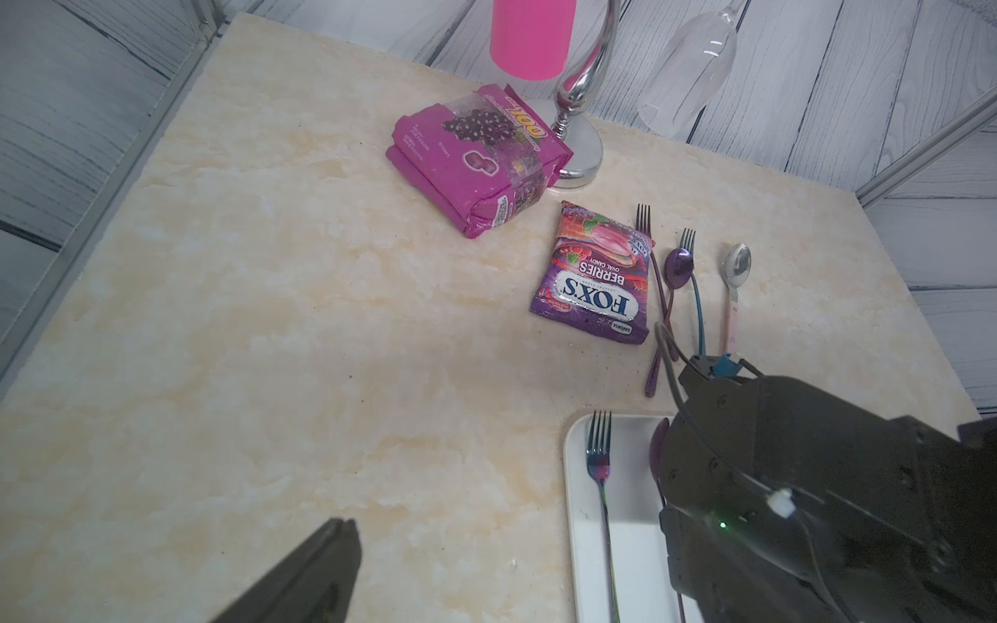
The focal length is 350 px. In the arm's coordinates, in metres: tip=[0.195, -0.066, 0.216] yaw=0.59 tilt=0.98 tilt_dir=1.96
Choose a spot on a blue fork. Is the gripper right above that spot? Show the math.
Blue fork: pixel (597, 452)
Where the gripper would land: (431, 519)
Offset right in the picture: about 0.142 m
Offset up in the picture: about 0.050 m
Picture right, in the arm's axes = (cos(yaw), sin(yaw)) = (cos(0.59), sin(0.59)) = (0.831, 0.556)
Picture up, in the arm's axes = (-sin(yaw), cos(yaw)) = (-0.556, 0.831)
Move = offset right * picture right + offset up * picture up = 0.142 * (0.831, 0.556) + 0.050 * (-0.556, 0.831) = (0.090, 0.121) m
New position = tip + move = (0.195, -0.066) + (0.090, 0.121) = (0.285, 0.055) m
Length of the move = sqrt(0.090^2 + 0.121^2) = 0.151 m
Lined up (within 0.02 m)? 0.151 >= 0.02, so no
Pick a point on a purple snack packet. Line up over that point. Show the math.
Purple snack packet: pixel (475, 150)
Where the gripper would land: (431, 519)
Offset right in the picture: about 0.008 m
Offset up in the picture: about 0.310 m
Picture right, in the arm's axes = (cos(yaw), sin(yaw)) = (cos(0.59), sin(0.59)) = (0.831, 0.556)
Picture up, in the arm's axes = (-sin(yaw), cos(yaw)) = (-0.556, 0.831)
Move = offset right * picture right + offset up * picture up = 0.008 * (0.831, 0.556) + 0.310 * (-0.556, 0.831) = (-0.166, 0.262) m
New position = tip + move = (0.195, -0.066) + (-0.166, 0.262) = (0.029, 0.196) m
Length of the move = sqrt((-0.166)^2 + 0.262^2) = 0.310 m
Lined up before moving (within 0.02 m)? 0.310 >= 0.02, so no
